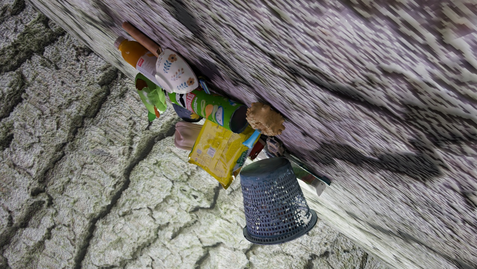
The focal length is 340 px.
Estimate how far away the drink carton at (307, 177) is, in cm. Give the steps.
Edges: (291, 164), (326, 186)
Real size parallel to the image plane ≈ 12.8 cm
Size in the image = √((326 - 291)² + (186 - 164)²) = 41 px
Distance from the camera = focal length · real size / size in the image = 340 · 12.8 / 41 = 106.1 cm
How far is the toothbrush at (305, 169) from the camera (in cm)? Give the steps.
Edges: (284, 153), (330, 183)
Real size parallel to the image plane ≈ 15.9 cm
Size in the image = √((330 - 284)² + (183 - 153)²) = 55 px
Distance from the camera = focal length · real size / size in the image = 340 · 15.9 / 55 = 98.3 cm
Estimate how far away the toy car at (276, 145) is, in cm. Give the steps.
Edges: (273, 136), (273, 156)
Real size parallel to the image plane ≈ 5.5 cm
Size in the image = 156 - 136 = 20 px
Distance from the camera = focal length · real size / size in the image = 340 · 5.5 / 20 = 93.5 cm
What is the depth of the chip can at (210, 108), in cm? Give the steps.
Edges: (167, 93), (249, 132)
Real size parallel to the image plane ≈ 22.4 cm
Size in the image = √((249 - 167)² + (132 - 93)²) = 91 px
Distance from the camera = focal length · real size / size in the image = 340 · 22.4 / 91 = 83.7 cm
